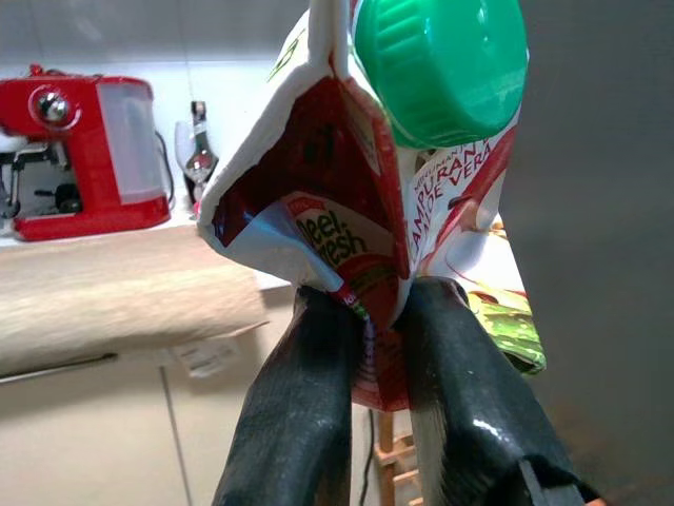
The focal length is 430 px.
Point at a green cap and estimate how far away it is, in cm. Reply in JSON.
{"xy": [443, 60], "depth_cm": 6.1}
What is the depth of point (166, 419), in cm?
61.1
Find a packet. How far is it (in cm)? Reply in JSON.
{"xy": [321, 205], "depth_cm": 7.5}
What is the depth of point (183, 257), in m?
0.621
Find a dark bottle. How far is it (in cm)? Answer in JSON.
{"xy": [202, 162], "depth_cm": 92.7}
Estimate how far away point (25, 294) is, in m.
0.504
